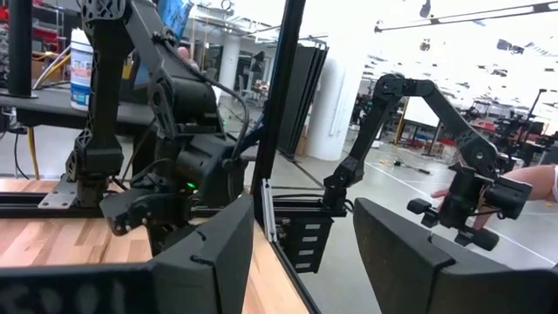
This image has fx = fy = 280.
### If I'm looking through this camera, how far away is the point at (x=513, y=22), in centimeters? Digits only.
434.7

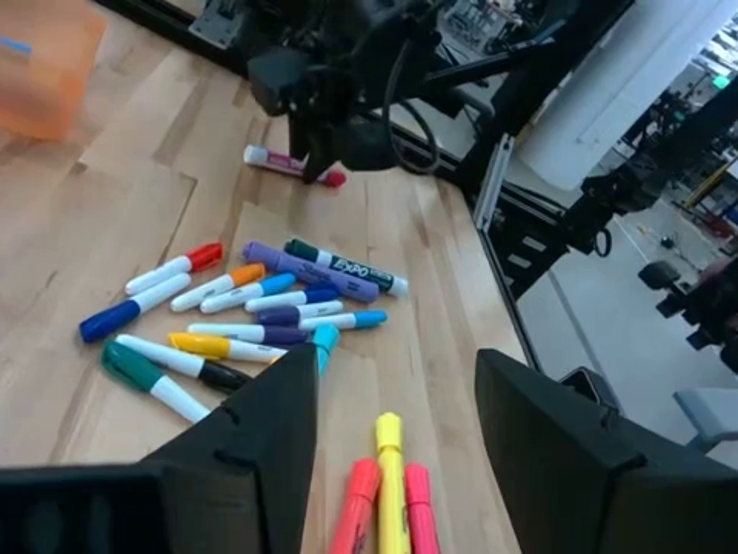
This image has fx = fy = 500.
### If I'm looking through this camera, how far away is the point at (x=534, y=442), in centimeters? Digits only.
7.9

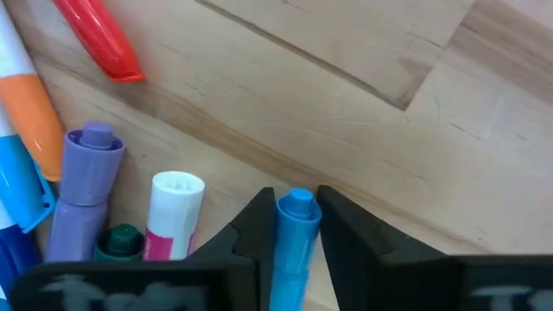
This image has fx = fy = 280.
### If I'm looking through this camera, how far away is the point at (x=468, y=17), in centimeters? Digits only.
9.0

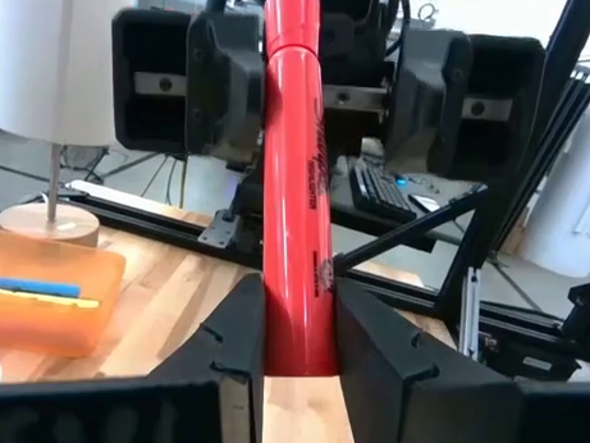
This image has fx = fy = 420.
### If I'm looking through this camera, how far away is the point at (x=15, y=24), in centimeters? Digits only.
44.7

